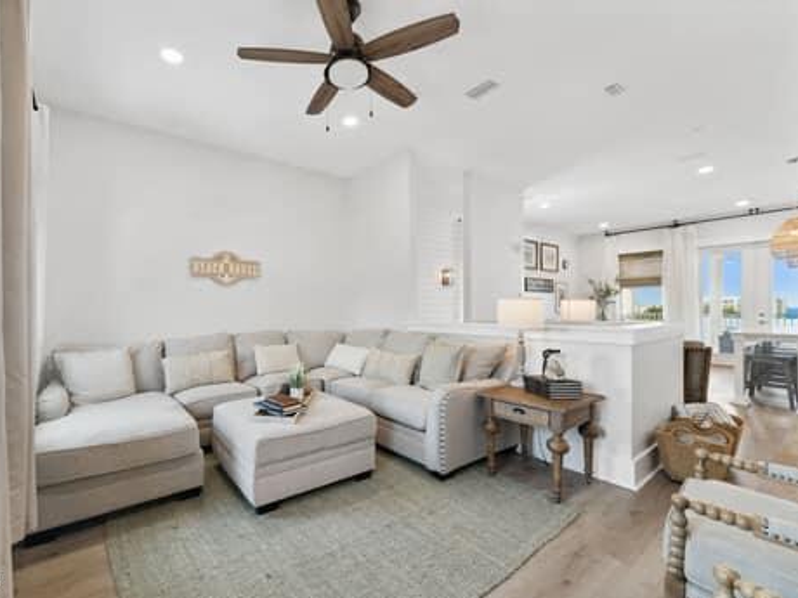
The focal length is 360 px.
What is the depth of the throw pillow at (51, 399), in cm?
234.4
